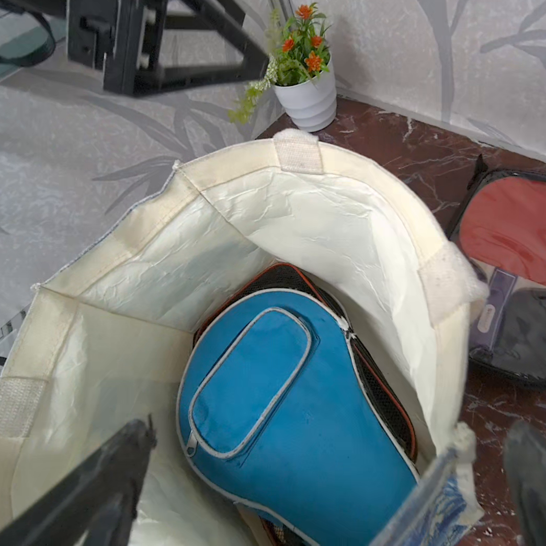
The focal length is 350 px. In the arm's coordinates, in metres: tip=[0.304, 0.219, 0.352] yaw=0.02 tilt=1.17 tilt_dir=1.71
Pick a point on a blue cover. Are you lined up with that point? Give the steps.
Blue cover: pixel (291, 444)
Spot straight below the gripper: (410, 509)
Error right in the picture ≈ -0.103 m
Error up in the picture ≈ 0.046 m
Picture right, in the arm's axes = (cos(yaw), sin(yaw)) = (cos(0.02), sin(0.02)) = (1.000, 0.020)
Picture up, in the arm's axes = (-sin(yaw), cos(yaw)) = (-0.020, 1.000)
Move = error right · picture right + error up · picture up = -0.103 · (1.000, 0.020) + 0.046 · (-0.020, 1.000) = (-0.104, 0.044) m
New position = tip + move = (0.304, 0.219) + (-0.104, 0.044) = (0.200, 0.263) m
Distance to move = √((-0.104)² + 0.044²) = 0.113 m
Lined up (within 0.02 m)? 0.113 ≥ 0.02, so no
